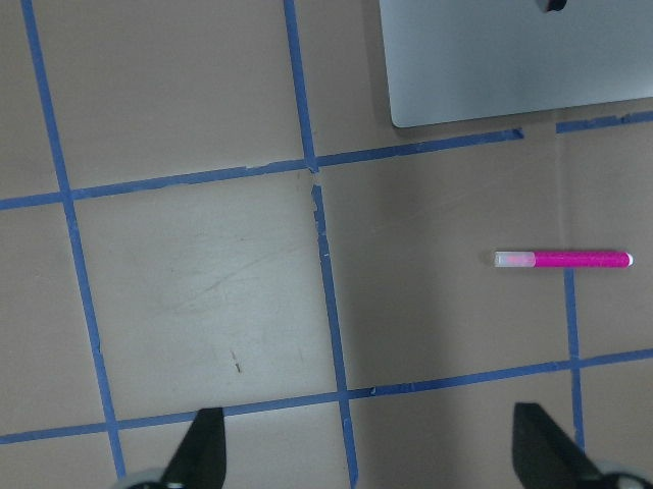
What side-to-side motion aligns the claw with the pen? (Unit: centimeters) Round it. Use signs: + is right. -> 22
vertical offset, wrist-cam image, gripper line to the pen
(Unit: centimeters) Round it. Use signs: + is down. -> -1
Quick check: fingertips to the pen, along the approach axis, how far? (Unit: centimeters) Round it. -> 31
